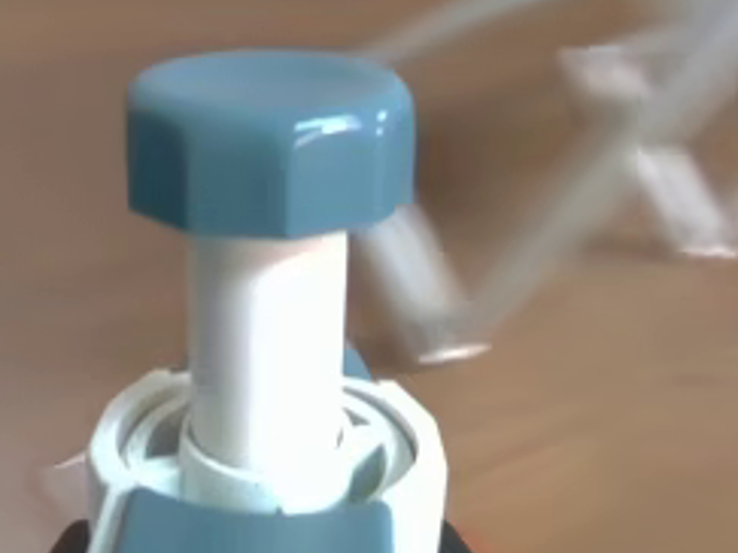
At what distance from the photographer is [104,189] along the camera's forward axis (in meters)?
0.44

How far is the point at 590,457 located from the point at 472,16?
0.26 m

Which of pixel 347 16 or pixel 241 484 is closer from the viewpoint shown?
pixel 241 484

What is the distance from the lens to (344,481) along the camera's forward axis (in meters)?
0.08

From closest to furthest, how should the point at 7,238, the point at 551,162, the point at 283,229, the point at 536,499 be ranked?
the point at 283,229 < the point at 7,238 < the point at 536,499 < the point at 551,162

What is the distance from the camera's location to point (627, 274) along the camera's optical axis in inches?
26.81

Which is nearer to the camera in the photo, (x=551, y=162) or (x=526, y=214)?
(x=526, y=214)

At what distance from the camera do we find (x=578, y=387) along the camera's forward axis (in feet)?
1.96

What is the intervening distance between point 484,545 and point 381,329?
11.5 cm

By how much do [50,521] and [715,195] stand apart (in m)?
0.61

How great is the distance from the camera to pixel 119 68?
479 millimetres

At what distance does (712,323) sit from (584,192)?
322 mm

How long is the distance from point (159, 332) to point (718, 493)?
37.7 cm

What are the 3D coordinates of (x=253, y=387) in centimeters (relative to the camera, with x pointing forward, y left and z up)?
(7.1, 0.8, -0.8)

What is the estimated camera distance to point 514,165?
658 millimetres

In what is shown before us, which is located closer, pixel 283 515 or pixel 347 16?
pixel 283 515

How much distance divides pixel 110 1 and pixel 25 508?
0.27 meters

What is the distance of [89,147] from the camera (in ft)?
1.47

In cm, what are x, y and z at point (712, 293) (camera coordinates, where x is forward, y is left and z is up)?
(73.8, -23.9, -1.0)

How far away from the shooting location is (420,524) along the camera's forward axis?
7.4cm

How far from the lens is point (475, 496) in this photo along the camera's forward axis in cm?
50.7

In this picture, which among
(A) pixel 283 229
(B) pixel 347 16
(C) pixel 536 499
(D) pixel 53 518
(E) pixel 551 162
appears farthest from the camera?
(E) pixel 551 162

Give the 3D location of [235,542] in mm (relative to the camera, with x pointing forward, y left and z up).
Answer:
(68, 9, -18)
